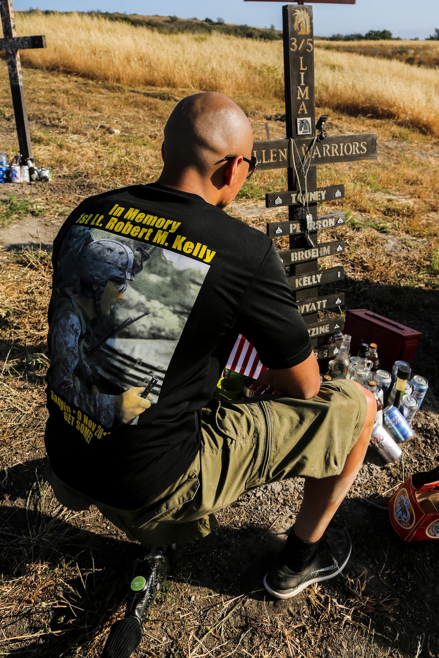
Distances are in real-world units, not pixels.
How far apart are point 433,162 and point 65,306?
34.3ft

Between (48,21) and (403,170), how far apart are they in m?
16.8

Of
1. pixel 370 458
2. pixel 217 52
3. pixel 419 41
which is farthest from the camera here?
pixel 419 41

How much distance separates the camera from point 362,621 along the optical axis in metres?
2.25

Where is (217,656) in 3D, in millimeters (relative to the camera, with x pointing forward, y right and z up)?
(2104, -7, -1456)

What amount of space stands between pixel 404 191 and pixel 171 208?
7468 millimetres

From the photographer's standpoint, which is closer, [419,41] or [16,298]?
[16,298]

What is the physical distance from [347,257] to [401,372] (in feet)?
8.50

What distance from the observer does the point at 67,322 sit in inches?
63.9

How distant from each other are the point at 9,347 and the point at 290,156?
106 inches

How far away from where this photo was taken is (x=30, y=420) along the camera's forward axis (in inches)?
129

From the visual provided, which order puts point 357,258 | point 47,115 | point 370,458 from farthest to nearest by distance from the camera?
point 47,115, point 357,258, point 370,458

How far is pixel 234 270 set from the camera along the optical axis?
1.57m

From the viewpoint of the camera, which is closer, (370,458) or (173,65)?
(370,458)

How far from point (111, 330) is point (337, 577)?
1.83 m

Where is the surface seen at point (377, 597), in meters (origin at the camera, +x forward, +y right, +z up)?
(2.35, 0.78, -1.33)

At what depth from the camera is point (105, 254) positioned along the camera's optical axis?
5.22ft

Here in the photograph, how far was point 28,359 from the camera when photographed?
3.79 meters

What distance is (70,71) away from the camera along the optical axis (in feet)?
48.4

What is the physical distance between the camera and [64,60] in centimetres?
1481

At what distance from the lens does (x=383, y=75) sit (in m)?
16.4

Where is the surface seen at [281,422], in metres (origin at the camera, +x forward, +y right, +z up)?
(1.89, 0.25, -0.37)

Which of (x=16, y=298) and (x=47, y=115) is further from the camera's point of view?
(x=47, y=115)
